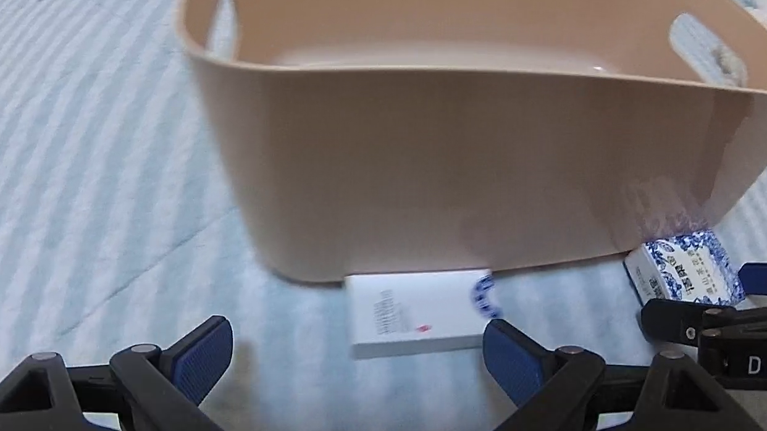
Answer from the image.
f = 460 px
How wide does the flat white box located at column 414, row 314 measure (centimeters)? Answer in JSON.
Answer: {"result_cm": 3.2}
distance from camera to the flat white box located at column 414, row 314 (centimeters)? Answer in JSON.
Answer: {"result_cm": 17.2}
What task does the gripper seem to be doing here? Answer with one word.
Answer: Grasping
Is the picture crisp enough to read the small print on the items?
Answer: No, the image is a bit soft and grainy, so the small print can't be read.
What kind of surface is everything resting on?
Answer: Light blue and white striped fabric
